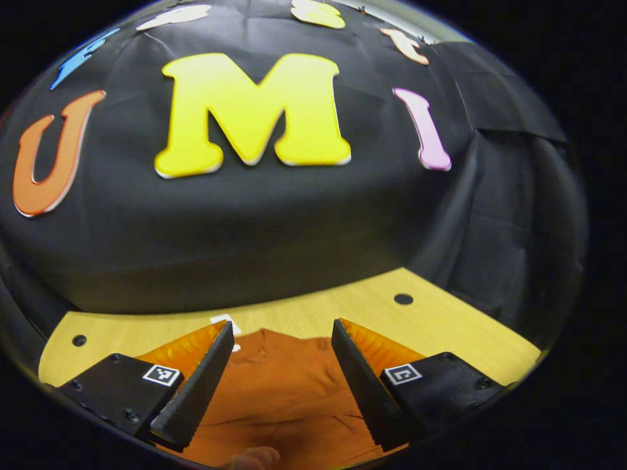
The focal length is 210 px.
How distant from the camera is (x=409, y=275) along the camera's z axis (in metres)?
0.628

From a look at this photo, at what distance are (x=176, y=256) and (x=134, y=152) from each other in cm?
25.0

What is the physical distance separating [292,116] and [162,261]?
0.416 m

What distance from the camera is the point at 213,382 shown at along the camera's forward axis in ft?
0.254

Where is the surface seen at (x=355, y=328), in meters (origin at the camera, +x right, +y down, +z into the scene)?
(0.030, 0.071, 0.126)

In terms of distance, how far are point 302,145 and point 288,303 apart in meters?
0.415

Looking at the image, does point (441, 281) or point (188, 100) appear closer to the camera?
point (188, 100)

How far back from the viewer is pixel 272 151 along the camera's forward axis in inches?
14.02

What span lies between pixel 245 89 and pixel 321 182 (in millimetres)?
267

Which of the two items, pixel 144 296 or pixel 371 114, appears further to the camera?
pixel 371 114

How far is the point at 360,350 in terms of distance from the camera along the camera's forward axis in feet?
0.324

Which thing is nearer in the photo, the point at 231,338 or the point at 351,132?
the point at 231,338

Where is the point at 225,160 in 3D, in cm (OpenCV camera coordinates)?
(-15.2, -15.3, 32.5)

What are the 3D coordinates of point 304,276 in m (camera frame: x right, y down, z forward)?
(-0.020, 0.113, 0.491)

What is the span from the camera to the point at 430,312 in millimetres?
449

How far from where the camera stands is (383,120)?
0.434 m

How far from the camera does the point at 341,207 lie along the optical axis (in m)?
0.459

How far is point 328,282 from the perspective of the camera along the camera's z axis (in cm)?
53.5

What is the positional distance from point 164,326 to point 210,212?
1.119 feet

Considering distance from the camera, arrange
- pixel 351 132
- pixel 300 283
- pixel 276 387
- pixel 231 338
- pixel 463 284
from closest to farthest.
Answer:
pixel 231 338, pixel 276 387, pixel 351 132, pixel 300 283, pixel 463 284

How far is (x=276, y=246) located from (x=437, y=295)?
488mm

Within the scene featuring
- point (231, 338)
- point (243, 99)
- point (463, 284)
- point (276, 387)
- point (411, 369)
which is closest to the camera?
point (411, 369)

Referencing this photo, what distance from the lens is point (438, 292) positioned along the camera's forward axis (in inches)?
20.93
